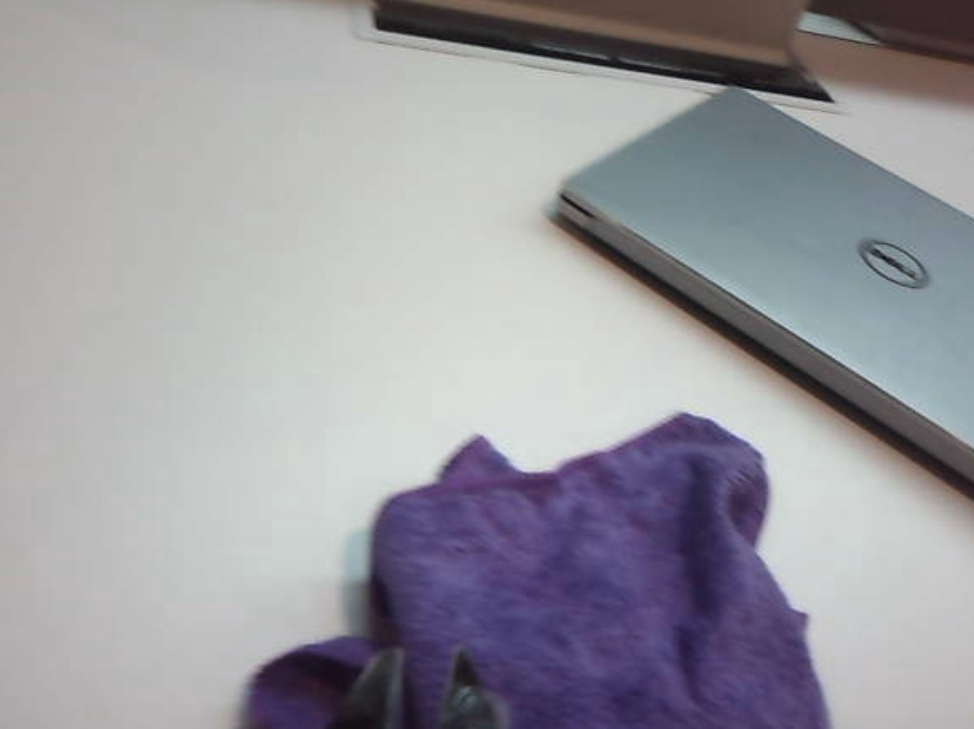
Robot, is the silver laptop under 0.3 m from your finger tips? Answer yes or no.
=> no
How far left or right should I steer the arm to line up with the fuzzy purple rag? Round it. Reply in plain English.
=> Maybe 0.04 m right.
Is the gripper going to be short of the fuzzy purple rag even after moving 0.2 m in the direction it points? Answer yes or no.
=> no
